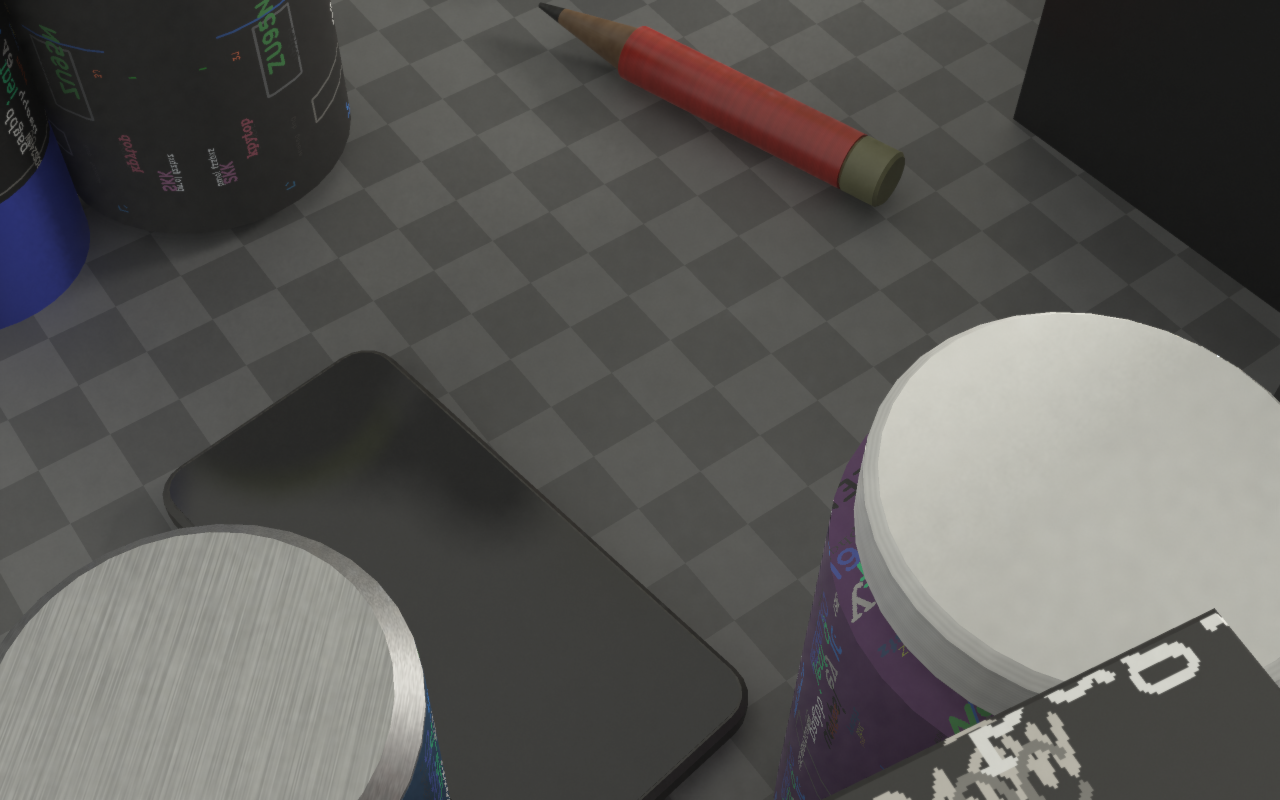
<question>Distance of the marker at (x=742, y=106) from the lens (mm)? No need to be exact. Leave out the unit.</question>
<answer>455</answer>
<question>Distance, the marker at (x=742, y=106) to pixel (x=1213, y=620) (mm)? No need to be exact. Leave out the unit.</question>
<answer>309</answer>
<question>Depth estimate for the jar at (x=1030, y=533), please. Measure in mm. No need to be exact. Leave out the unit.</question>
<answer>229</answer>
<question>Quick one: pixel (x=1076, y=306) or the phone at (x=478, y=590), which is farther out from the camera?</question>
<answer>pixel (x=1076, y=306)</answer>
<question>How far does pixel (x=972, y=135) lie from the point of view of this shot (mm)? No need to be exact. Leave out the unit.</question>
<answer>470</answer>
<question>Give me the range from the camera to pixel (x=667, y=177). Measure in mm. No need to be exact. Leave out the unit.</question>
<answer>458</answer>
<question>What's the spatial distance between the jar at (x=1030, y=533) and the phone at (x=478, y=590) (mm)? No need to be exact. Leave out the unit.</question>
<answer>167</answer>
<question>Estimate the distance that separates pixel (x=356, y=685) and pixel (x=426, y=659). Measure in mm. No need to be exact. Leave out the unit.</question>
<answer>130</answer>
